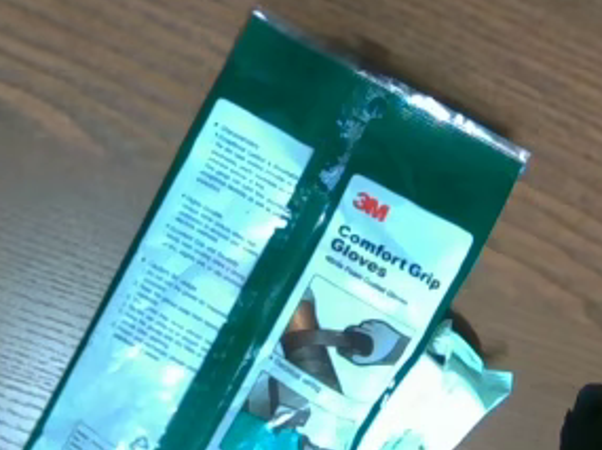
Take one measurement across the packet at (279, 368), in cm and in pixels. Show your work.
True size: about 12.9 cm
Opposite edges: (114, 280), (372, 417)
Size in pixels = sqrt((372 - 114)^2 + (417 - 280)^2) = 292 px
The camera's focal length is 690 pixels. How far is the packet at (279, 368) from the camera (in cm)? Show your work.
Distance = focal length * true size / size in pixels = 690 * 12.9 / 292 = 30.5 cm
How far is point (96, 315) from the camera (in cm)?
31.6
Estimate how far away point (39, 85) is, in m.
0.312
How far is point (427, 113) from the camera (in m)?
0.302
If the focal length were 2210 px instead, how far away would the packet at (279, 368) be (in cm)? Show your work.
Distance = focal length * true size / size in pixels = 2210 * 12.9 / 292 = 97.6 cm
